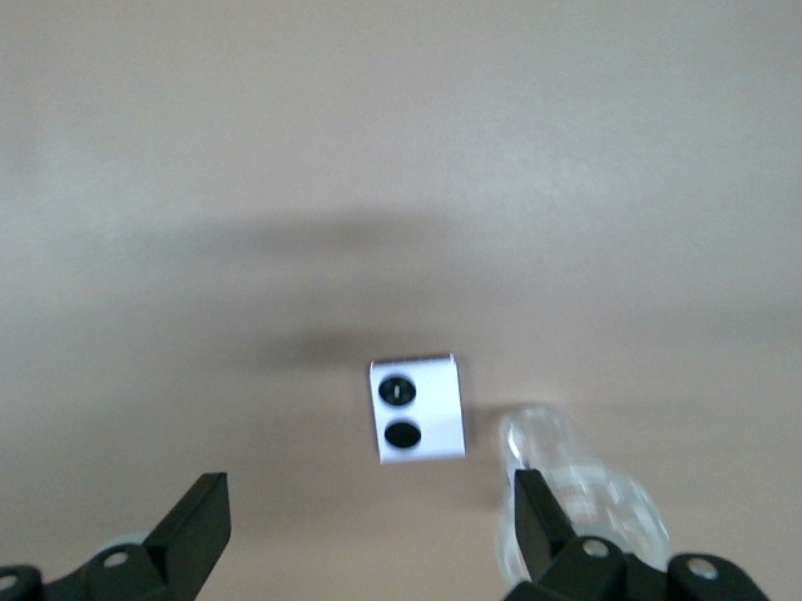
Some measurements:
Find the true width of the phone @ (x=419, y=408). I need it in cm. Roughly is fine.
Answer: Looks like 7 centimeters.
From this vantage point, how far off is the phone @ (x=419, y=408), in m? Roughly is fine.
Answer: Maybe 0.41 meters.
